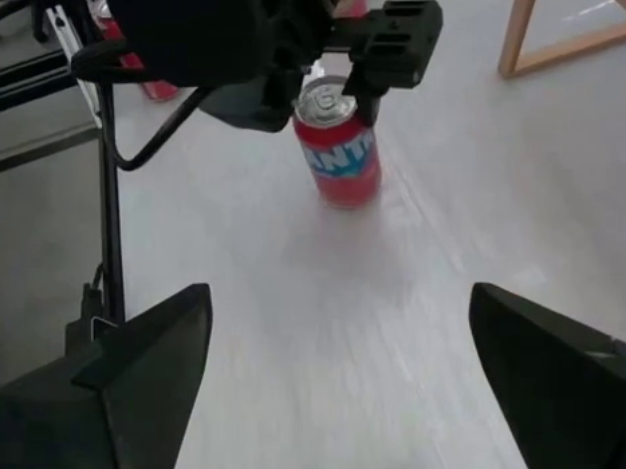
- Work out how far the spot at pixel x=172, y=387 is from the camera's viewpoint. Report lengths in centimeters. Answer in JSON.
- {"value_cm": 8}
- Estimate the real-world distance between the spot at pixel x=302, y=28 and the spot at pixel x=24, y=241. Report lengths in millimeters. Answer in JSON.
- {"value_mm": 1711}
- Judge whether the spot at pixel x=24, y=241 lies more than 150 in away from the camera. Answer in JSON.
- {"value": false}
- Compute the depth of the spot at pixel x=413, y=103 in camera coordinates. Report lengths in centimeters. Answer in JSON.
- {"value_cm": 49}
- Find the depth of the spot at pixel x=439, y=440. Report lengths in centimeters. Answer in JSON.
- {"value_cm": 33}
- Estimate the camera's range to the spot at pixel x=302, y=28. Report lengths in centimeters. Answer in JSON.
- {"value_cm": 23}
